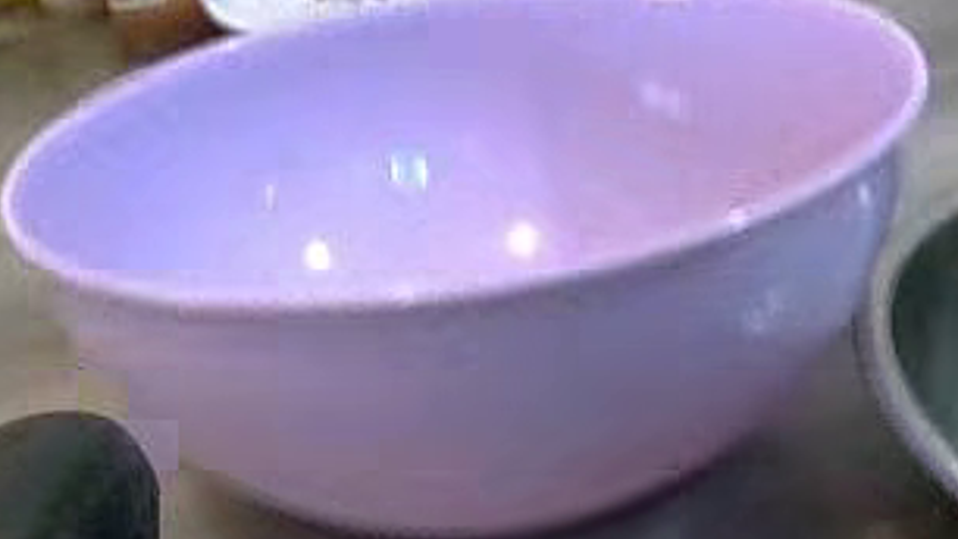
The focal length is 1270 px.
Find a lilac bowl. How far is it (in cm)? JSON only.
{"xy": [483, 245], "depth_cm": 25.0}
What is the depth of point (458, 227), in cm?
25.2
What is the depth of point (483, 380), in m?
0.150
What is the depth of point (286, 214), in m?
0.245
